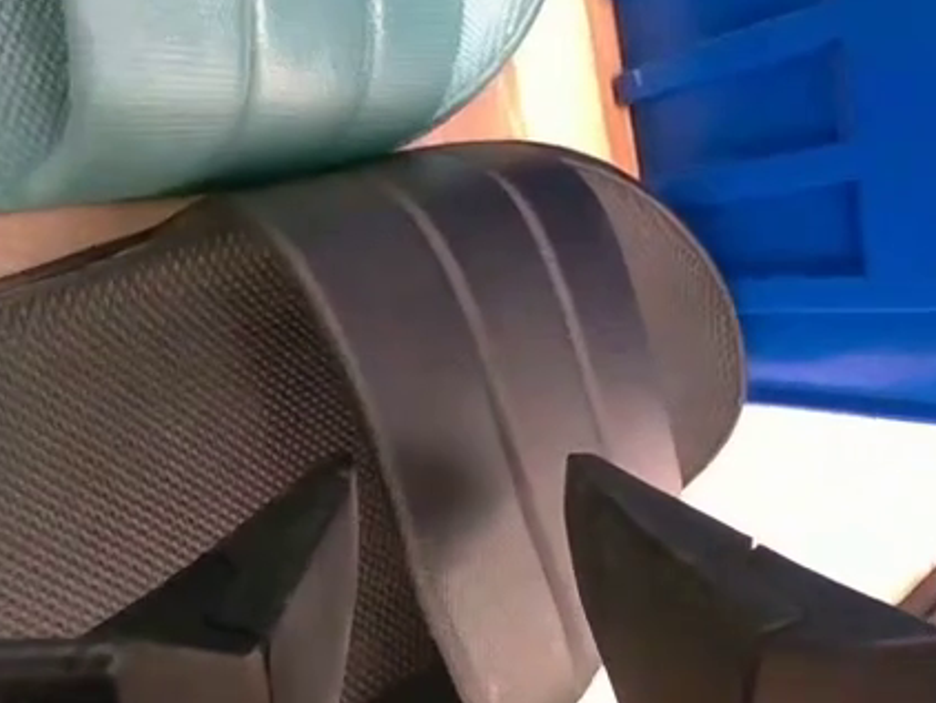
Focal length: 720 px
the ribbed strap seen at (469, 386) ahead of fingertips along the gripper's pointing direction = 1 centimeter.
